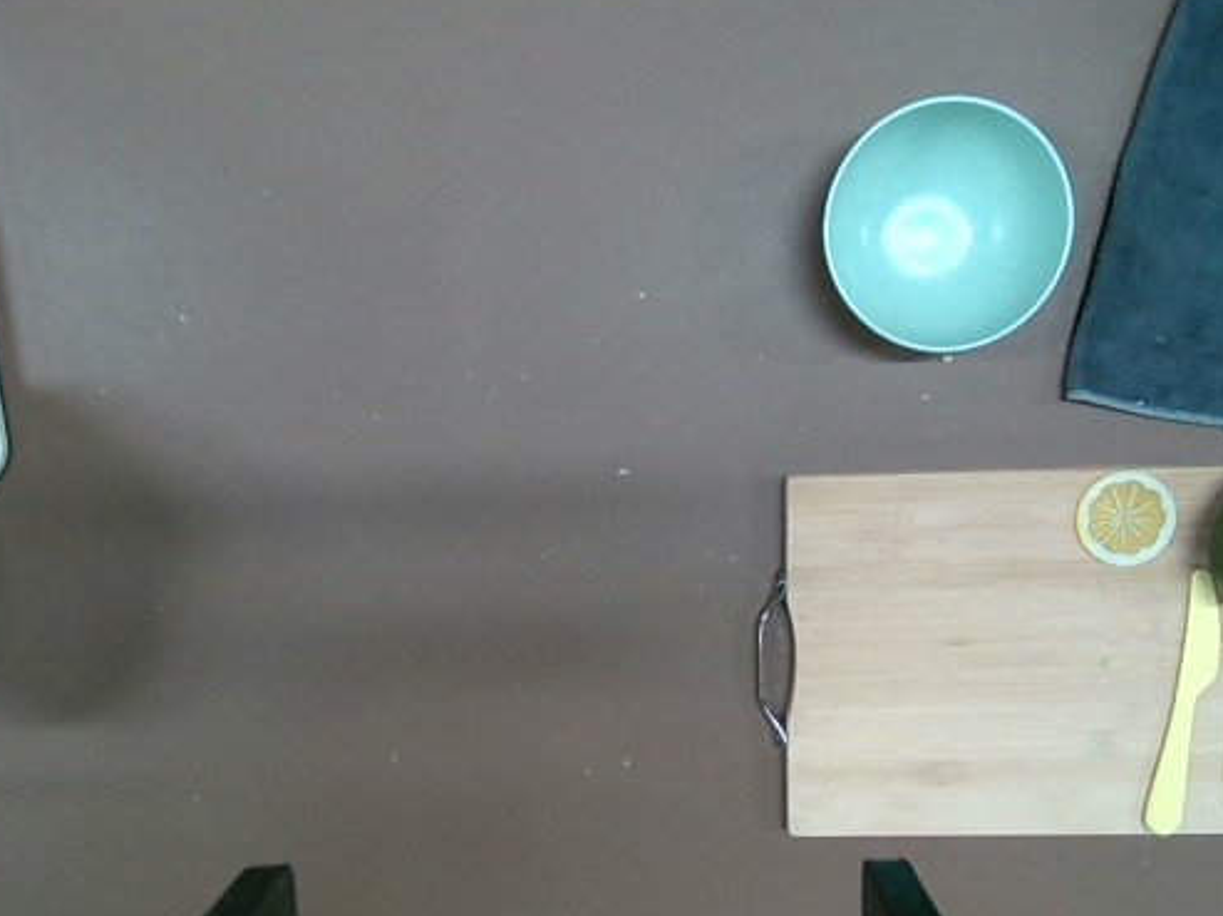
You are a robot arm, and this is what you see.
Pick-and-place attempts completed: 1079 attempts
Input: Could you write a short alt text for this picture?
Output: A brown tabletop seen from above, with a bowl, a dark cloth and a wooden board on the right side.
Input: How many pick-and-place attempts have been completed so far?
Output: 1079 attempts
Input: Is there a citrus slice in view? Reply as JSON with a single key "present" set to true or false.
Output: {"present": true}
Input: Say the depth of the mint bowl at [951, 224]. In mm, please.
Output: 557 millimetres
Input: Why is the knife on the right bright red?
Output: The knife isn't red; it is pale yellow.
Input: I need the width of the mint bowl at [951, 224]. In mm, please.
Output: 138 millimetres
